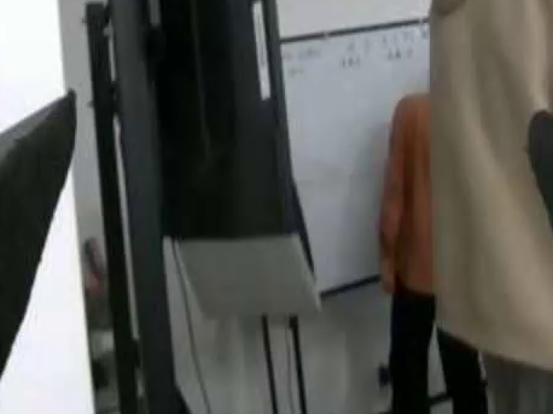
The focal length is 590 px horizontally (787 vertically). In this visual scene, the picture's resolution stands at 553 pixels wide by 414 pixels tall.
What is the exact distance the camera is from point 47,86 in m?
0.614

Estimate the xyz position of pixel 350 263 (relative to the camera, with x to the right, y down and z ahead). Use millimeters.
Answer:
(350, 193, 2828)

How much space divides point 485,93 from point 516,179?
139 millimetres

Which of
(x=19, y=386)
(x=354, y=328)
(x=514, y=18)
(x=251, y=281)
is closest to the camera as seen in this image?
(x=19, y=386)

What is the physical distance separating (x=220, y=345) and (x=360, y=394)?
0.734 m

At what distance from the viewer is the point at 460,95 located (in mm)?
1223

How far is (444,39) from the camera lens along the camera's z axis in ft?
4.166

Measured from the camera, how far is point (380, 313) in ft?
9.980

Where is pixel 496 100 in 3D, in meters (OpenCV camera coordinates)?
(0.429, -0.158, 1.149)

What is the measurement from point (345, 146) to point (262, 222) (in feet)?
7.124

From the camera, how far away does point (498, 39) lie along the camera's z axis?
1.126 m

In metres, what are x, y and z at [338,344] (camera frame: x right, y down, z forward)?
(0.310, 0.508, 3.020)

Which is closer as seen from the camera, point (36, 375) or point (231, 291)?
point (36, 375)

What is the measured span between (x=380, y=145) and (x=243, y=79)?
224.6cm

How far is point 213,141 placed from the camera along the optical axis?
0.743 meters

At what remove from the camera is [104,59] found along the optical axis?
124.9cm

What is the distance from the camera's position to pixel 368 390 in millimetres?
3074

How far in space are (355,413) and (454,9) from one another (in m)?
2.077

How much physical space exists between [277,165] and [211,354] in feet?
8.287

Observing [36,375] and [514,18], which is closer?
[36,375]

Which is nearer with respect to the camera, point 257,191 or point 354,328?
point 257,191

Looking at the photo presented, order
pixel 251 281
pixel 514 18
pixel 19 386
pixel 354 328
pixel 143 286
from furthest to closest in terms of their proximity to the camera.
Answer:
pixel 354 328 → pixel 251 281 → pixel 514 18 → pixel 143 286 → pixel 19 386

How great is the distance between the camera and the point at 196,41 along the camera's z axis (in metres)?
0.773
